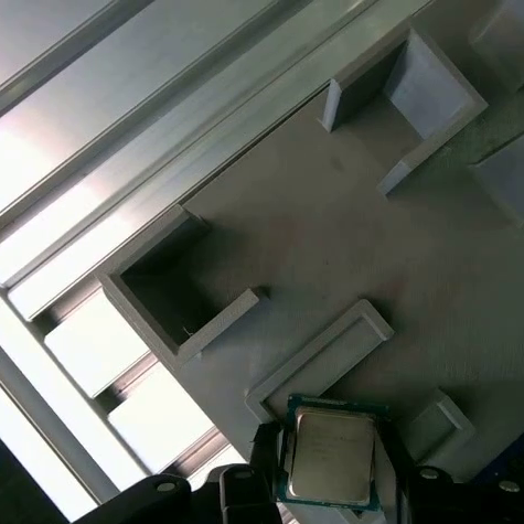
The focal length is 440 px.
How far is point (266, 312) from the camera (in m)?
0.166
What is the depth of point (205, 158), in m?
0.173
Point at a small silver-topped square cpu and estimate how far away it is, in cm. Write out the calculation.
Location: (332, 460)
Edges: (328, 502), (337, 410)
Apparent size = √((337 - 328)² + (502 - 410)²) = 92 px
Physical size ≈ 3.2 cm
Depth = focal length · physical size / apparent size = 440 · 3.2 / 92 = 15.3 cm
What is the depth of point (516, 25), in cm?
15.3
